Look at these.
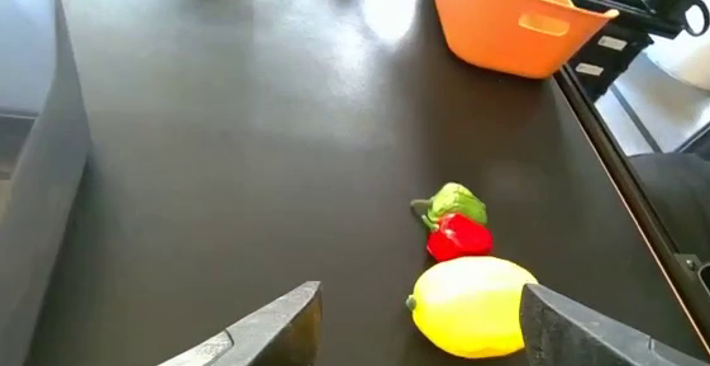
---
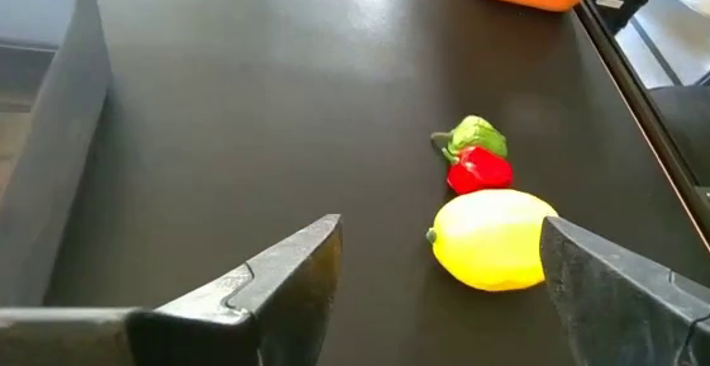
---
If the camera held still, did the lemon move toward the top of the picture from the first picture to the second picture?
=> Yes
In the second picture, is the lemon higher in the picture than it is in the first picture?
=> Yes
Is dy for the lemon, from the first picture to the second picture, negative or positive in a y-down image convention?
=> Negative
